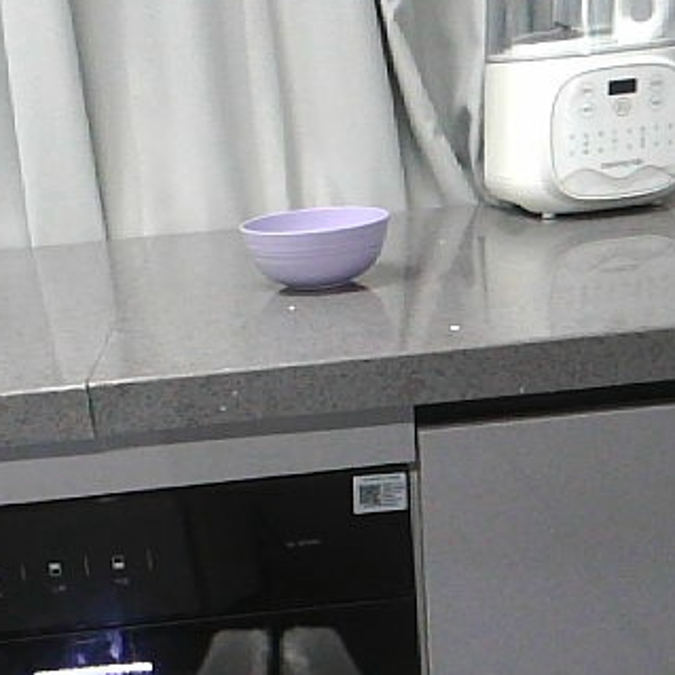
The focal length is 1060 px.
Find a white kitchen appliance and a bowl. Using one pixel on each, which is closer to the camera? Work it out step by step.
White kitchen appliance: pixel (587, 106), depth ≈ 109.9 cm
Bowl: pixel (314, 246), depth ≈ 89.6 cm
Comparison: 89.6 < 109.9
Closer: bowl
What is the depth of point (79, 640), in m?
0.82
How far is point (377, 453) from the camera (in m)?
0.78
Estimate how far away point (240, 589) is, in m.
0.81
